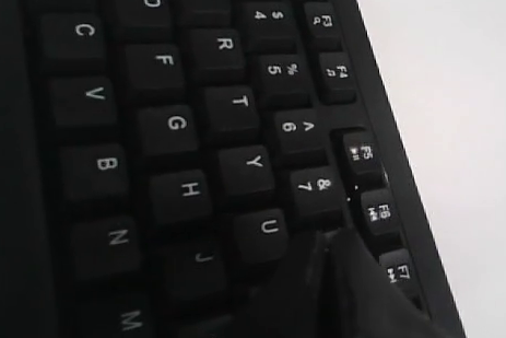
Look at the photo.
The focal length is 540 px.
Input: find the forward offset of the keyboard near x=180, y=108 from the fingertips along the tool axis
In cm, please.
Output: 4.1 cm
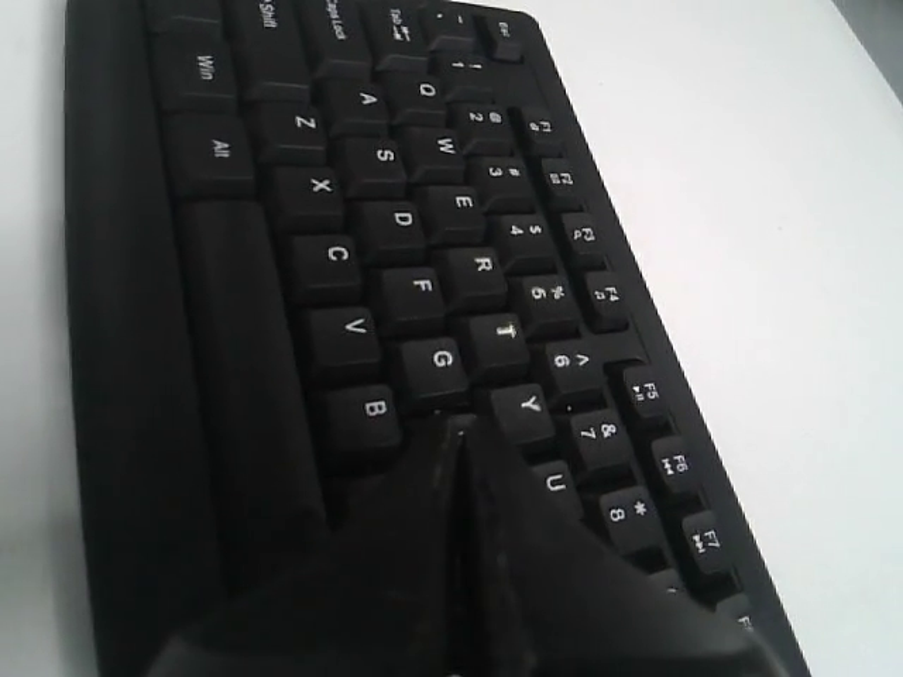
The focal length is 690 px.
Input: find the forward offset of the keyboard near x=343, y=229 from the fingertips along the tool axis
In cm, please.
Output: 6.3 cm
